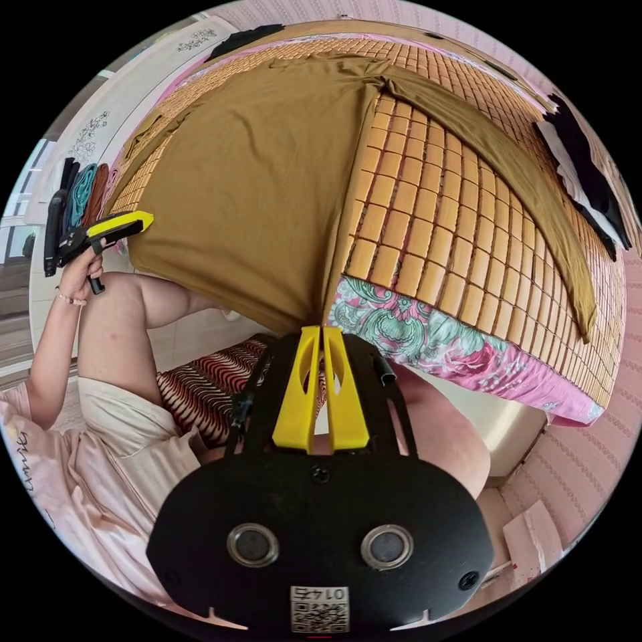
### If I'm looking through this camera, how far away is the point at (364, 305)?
Roughly 19.7 cm.

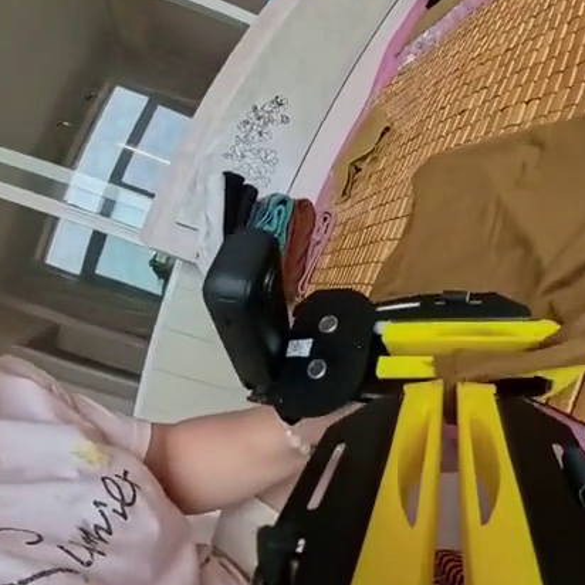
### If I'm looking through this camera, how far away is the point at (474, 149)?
Roughly 50.1 cm.

